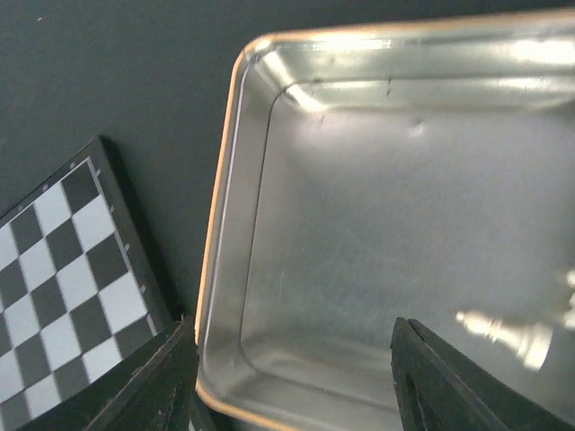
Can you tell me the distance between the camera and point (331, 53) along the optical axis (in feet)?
0.579

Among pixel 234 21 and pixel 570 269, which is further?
pixel 234 21

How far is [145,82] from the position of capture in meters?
0.271

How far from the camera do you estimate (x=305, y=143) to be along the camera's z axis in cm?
21.8

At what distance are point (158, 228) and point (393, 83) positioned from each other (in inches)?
7.15

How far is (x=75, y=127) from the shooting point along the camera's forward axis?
29.2cm

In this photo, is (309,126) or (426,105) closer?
(426,105)

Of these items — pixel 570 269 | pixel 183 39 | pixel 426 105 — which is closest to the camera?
pixel 570 269

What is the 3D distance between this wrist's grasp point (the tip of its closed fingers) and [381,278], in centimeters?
11.1

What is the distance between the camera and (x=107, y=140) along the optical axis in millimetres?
268

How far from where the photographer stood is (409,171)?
195 millimetres

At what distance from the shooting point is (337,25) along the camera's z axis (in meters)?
0.221

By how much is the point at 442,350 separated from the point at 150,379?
5.7cm

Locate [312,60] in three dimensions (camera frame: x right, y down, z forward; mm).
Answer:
(15, -83, 186)

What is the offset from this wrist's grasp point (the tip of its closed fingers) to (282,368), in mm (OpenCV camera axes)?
(-4, 57, 112)

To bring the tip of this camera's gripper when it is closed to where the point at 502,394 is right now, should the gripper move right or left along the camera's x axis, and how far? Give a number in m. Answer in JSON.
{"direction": "right", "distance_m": 0.032}

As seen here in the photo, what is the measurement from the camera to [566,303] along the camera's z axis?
0.163m

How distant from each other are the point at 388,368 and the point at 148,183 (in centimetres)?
20.1

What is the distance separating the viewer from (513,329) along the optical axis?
166 millimetres

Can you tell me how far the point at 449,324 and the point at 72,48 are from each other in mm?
361

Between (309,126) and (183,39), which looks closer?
(309,126)

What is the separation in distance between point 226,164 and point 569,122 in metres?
0.170

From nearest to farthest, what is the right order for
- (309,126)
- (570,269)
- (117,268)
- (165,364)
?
(165,364), (570,269), (309,126), (117,268)

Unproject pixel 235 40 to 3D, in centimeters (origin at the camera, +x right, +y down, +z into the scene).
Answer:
(-3.4, -12.4, 24.6)

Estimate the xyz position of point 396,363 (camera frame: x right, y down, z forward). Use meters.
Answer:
(0.030, 0.038, 0.092)

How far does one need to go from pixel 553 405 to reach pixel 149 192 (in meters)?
0.264

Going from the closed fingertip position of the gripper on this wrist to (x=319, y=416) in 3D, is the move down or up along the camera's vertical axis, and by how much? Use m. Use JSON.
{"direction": "down", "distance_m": 0.062}
